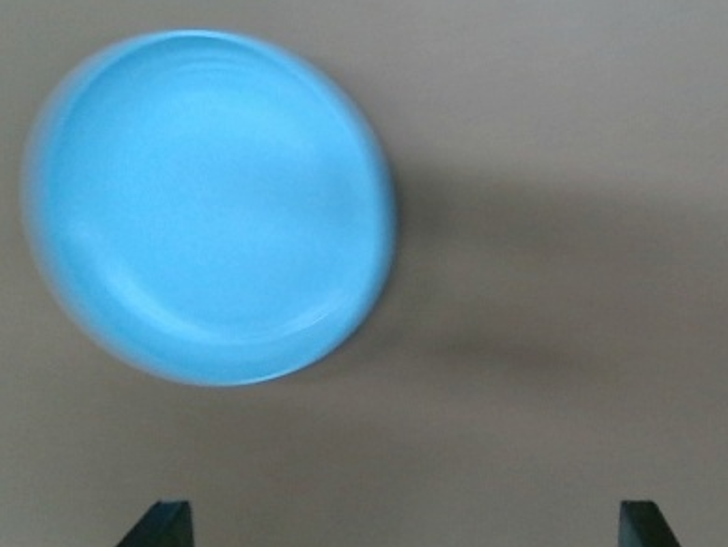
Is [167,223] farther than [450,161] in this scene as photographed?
Yes

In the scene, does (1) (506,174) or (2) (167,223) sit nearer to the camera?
(1) (506,174)

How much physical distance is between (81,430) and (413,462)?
0.694 ft

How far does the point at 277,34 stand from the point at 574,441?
292 mm

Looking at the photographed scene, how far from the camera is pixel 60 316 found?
1.526ft

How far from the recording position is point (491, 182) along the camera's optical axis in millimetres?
396

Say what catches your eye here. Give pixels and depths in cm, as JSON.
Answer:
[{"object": "blue plate", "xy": [208, 208], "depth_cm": 42.2}]

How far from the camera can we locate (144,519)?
14.8 centimetres

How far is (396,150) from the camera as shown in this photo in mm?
400

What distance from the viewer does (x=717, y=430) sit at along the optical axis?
413 millimetres

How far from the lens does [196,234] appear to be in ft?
1.401

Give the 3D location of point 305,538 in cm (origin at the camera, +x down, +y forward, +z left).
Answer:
(17.0, 48.0, 3.6)

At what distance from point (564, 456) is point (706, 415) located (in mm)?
88

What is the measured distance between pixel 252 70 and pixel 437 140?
10.6 centimetres

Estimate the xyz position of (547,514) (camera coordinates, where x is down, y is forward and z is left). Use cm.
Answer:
(15.0, 44.7, -11.5)

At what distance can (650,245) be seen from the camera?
390 mm

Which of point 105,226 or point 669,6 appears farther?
point 105,226

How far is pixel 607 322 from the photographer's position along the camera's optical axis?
407mm
